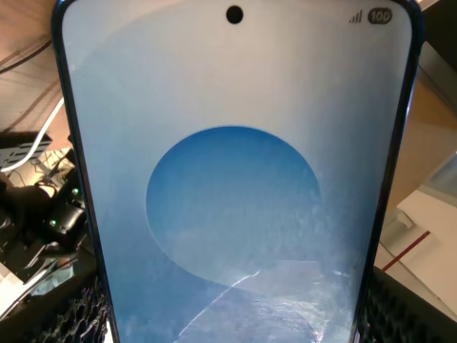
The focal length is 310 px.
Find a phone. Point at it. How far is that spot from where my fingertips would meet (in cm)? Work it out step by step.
Where the fingertips would meet: at (234, 281), depth ≈ 9.5 cm
Phone: at (238, 96), depth ≈ 6.9 cm
Forward = object depth − fingertip depth = 6.9 − 9.5 = -2.6 cm
Right of the fingertips ≈ 0.1 cm
Down from the fingertips ≈ -5.0 cm
Straight-line distance = √(forward² + right² + down²) = √((-2.6)² + 0.1² + (-5.0)²) = 5.6 cm
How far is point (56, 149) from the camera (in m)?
0.72
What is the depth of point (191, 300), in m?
0.09
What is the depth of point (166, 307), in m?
0.09
